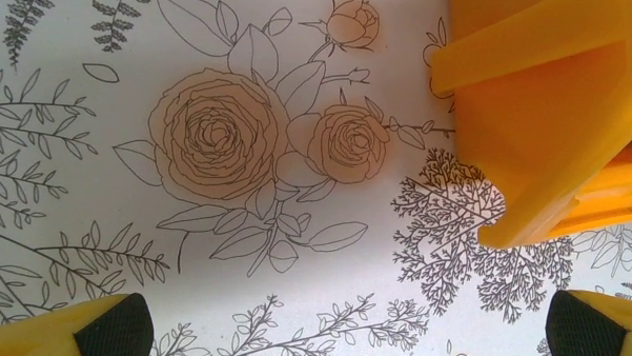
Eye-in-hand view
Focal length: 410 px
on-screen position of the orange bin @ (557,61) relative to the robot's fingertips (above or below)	Above
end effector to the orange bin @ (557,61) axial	2.5 cm
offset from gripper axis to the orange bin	Right by 4.8 cm, then up by 5.2 cm
